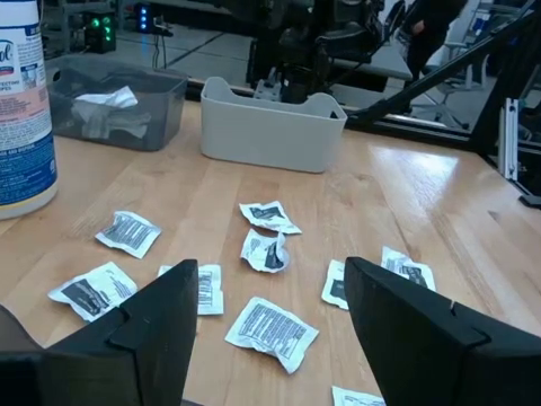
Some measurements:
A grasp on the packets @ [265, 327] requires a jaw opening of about 5 cm.
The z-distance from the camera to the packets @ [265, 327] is 26 cm.
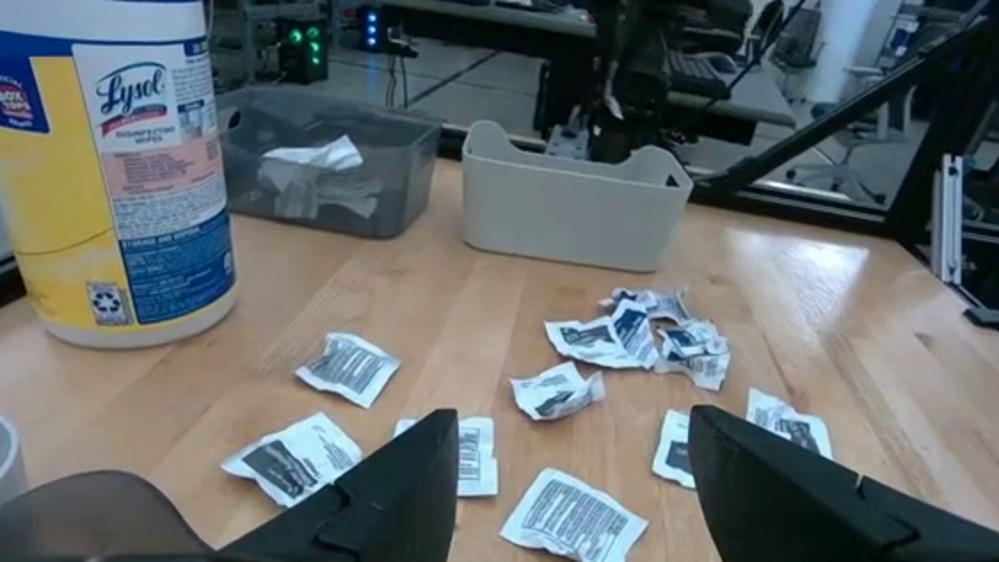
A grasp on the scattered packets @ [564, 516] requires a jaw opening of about 5 cm.
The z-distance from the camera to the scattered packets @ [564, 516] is 26 cm.
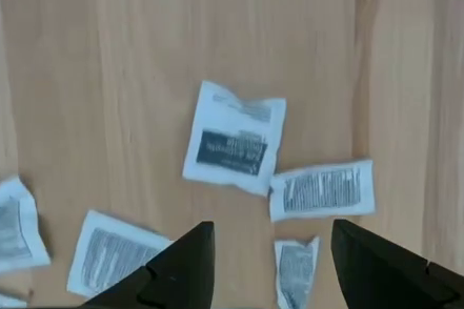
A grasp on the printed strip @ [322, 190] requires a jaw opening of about 3 cm.
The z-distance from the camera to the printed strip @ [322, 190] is 20 cm.
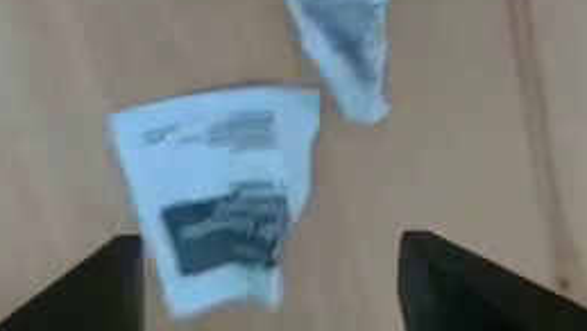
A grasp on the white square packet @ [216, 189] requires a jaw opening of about 4 cm.
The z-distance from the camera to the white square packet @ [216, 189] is 18 cm.
